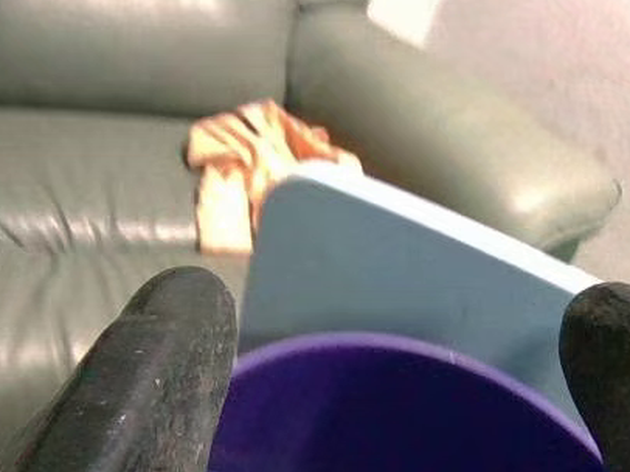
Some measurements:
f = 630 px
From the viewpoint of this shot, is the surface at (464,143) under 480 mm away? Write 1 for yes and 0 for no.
0

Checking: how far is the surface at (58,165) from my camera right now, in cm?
72 cm

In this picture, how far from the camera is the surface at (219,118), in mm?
832 mm

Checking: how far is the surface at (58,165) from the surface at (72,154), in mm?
34 mm

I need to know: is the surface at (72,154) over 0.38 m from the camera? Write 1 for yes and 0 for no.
1

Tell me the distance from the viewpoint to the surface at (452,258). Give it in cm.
40 cm

